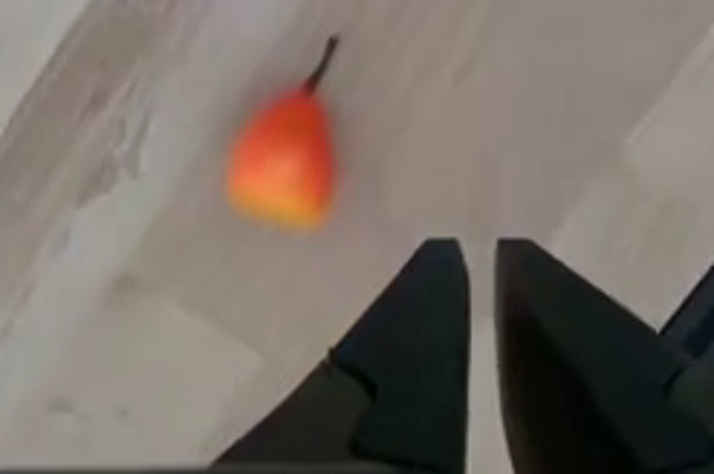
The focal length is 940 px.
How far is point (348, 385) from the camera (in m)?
0.070
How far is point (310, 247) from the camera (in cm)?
26.3
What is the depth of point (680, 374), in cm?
7.2
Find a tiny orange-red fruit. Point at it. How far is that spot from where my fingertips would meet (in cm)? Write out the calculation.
Where the fingertips would meet: at (473, 271), depth ≈ 11.0 cm
Tiny orange-red fruit: at (278, 180), depth ≈ 23.1 cm
Ahead = object depth - fingertip depth = 23.1 - 11.0 = 12.1 cm
Right of the fingertips ≈ -3.6 cm
Down from the fingertips ≈ -0.1 cm
Distance = sqrt(ahead^2 + right^2 + down^2) = sqrt(12.1^2 + (-3.6)^2 + (-0.1)^2) = 12.6 cm
